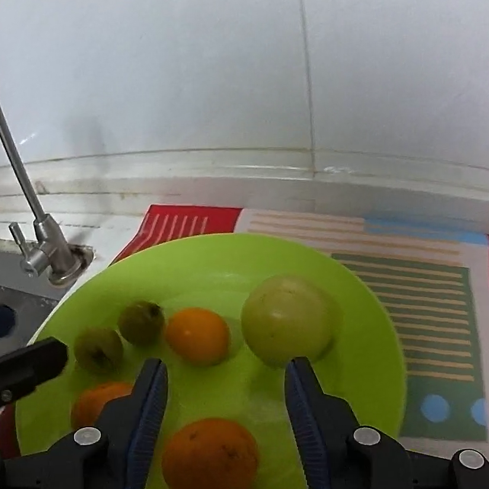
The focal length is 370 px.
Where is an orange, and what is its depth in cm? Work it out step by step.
Pixel: (195, 332)
Edges: (166, 325), (229, 346)
Apparent size = √((229 - 166)² + (346 - 325)²) = 66 px
Real size ≈ 3.7 cm
Depth = focal length · real size / apparent size = 370 · 3.7 / 66 = 20.7 cm
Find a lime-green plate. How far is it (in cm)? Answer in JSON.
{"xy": [205, 271], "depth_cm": 25.9}
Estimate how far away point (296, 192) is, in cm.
29.2
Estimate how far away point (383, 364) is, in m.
0.174
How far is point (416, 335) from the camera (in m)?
0.202
